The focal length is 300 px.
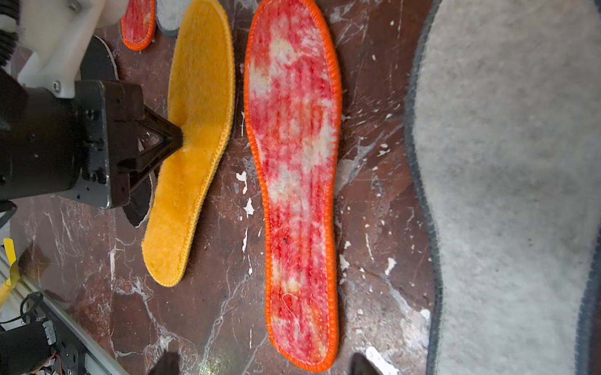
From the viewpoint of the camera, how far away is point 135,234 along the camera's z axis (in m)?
0.312

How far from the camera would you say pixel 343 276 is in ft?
0.656

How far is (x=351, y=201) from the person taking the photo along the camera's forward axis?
19.7 centimetres

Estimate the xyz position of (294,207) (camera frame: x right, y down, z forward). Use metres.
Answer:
(-0.005, 0.012, 0.204)

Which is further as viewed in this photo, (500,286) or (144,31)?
(144,31)

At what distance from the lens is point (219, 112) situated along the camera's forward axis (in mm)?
233

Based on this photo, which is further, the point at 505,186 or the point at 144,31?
the point at 144,31

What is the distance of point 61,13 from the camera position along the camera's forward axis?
0.514ft

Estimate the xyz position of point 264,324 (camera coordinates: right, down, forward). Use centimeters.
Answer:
(-2.9, 9.9, 23.0)

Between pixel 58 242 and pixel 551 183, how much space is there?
21.62 inches

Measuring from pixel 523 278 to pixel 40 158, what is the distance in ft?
0.801

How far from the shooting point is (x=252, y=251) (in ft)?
0.769

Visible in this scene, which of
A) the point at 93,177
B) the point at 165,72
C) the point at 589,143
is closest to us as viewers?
the point at 589,143

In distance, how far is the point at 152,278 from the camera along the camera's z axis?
11.76 inches

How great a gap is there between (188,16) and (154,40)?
0.069 m

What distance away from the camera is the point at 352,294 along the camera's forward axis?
197mm

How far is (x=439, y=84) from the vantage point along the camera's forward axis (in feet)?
0.548

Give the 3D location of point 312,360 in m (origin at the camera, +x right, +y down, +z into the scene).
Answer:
(0.006, 0.108, 0.203)

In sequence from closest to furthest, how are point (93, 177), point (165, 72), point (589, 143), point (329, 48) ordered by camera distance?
point (589, 143) < point (93, 177) < point (329, 48) < point (165, 72)

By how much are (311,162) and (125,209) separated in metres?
0.231

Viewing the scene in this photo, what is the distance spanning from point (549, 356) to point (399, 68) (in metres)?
0.147

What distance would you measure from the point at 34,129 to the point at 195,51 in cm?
13.6

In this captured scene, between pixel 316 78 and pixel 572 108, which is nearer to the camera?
pixel 572 108
